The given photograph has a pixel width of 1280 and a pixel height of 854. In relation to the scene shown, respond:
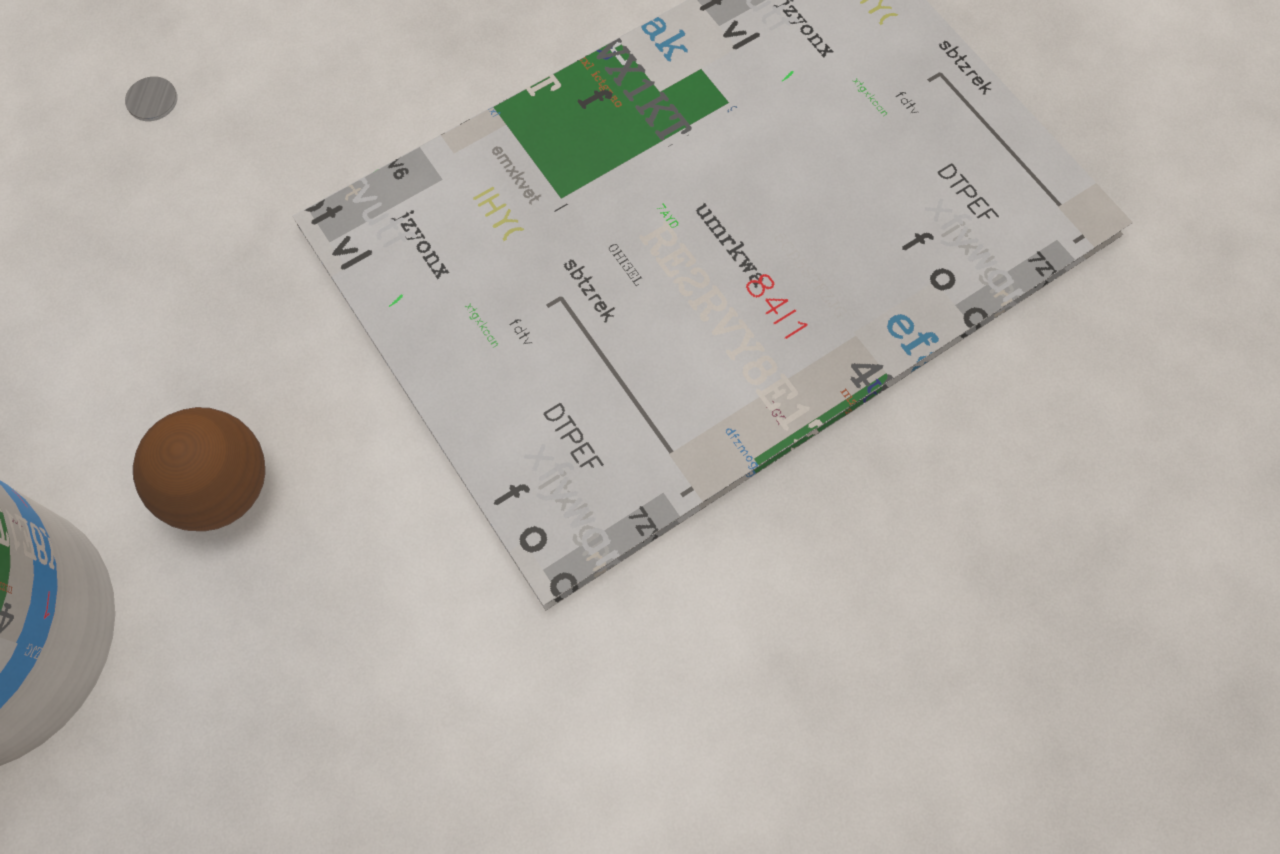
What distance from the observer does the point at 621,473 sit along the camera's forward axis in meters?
0.383

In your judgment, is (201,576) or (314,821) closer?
(314,821)

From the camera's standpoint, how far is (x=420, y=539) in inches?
15.18

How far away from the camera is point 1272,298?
0.416 meters

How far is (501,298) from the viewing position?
40.6cm

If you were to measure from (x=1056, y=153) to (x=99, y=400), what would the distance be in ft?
1.156

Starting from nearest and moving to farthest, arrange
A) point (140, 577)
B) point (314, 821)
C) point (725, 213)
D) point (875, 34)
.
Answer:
point (314, 821), point (140, 577), point (725, 213), point (875, 34)

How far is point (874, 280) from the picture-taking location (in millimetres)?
408

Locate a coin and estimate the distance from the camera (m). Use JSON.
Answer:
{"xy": [151, 98], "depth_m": 0.444}

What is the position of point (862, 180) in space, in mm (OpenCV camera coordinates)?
(81, -89, 422)

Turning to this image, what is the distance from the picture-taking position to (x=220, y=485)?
0.358 meters

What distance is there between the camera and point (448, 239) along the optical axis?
41.4 centimetres

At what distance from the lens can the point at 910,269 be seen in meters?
0.409

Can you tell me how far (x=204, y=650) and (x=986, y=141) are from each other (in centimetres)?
32.5

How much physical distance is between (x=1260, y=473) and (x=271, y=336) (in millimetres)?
344

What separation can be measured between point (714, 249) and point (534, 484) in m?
0.106

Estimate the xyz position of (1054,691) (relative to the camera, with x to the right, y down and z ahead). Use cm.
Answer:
(13.1, 8.4, 36.8)

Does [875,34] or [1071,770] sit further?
[875,34]
